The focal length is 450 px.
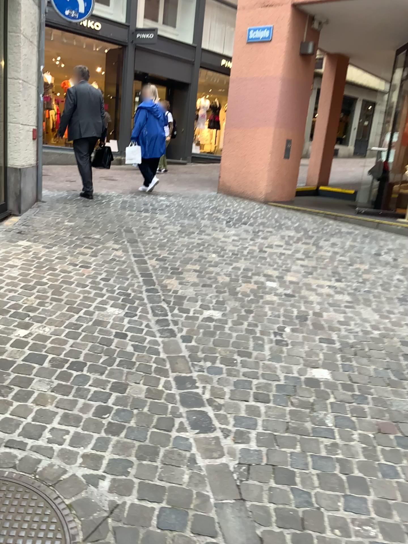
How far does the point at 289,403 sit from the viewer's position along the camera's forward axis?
7.58ft

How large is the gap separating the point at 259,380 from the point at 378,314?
1407 mm

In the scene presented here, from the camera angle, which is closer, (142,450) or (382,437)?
(142,450)

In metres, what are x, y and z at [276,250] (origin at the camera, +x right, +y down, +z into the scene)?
(0.78, -0.16, 4.83)

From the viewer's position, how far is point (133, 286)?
139 inches

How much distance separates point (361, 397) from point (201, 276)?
1.84m

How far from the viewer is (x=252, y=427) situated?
2123mm

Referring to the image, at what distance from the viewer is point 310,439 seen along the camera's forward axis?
206 centimetres

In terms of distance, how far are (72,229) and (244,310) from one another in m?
2.38

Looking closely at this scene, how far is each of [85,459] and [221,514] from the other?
22.6 inches

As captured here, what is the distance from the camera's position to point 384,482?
1847mm

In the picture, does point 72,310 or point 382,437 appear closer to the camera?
point 382,437

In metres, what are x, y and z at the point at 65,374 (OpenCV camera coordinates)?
(-0.70, 0.55, 2.32)

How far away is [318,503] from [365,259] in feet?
11.4

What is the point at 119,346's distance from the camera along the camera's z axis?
2.66m

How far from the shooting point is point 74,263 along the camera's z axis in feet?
12.6

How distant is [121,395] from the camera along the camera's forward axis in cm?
223

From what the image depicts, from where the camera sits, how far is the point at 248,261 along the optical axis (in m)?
4.41

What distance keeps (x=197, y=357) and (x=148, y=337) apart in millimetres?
348

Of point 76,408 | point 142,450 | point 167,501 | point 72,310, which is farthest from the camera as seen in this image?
point 72,310

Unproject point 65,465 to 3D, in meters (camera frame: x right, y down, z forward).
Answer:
(-0.54, 0.78, 1.77)

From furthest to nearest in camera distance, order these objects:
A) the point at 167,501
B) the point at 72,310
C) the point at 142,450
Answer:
the point at 72,310, the point at 142,450, the point at 167,501

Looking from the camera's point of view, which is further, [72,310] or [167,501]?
[72,310]
